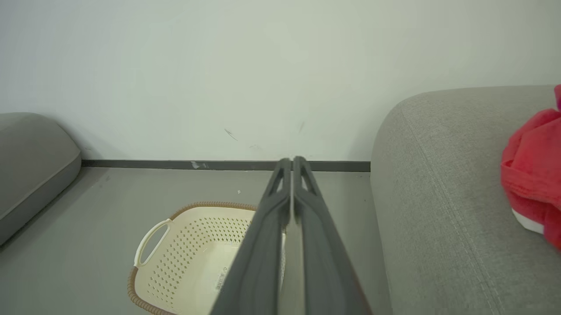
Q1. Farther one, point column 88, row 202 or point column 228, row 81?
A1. Point column 88, row 202.

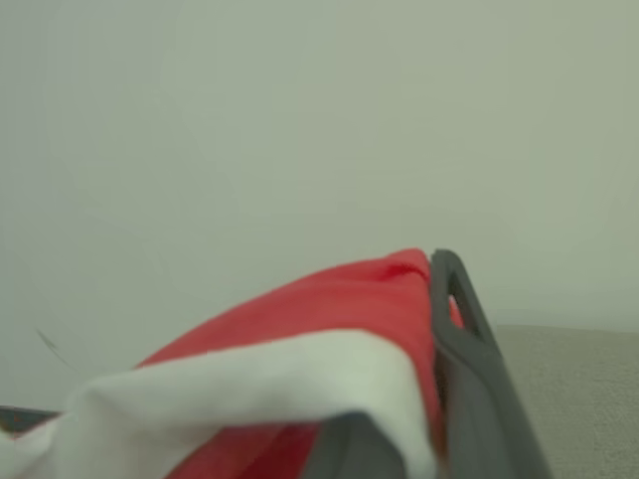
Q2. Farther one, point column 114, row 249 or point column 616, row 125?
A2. Point column 114, row 249.

